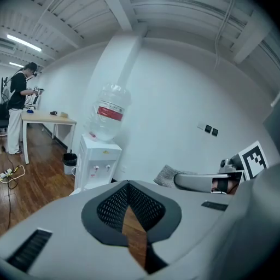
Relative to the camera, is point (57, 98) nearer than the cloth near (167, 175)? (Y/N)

N

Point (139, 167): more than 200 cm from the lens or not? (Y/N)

N

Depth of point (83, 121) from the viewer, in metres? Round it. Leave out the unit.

1.05

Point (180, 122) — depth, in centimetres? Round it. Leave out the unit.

105

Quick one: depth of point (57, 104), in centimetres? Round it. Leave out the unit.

148

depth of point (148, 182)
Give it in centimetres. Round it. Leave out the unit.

120

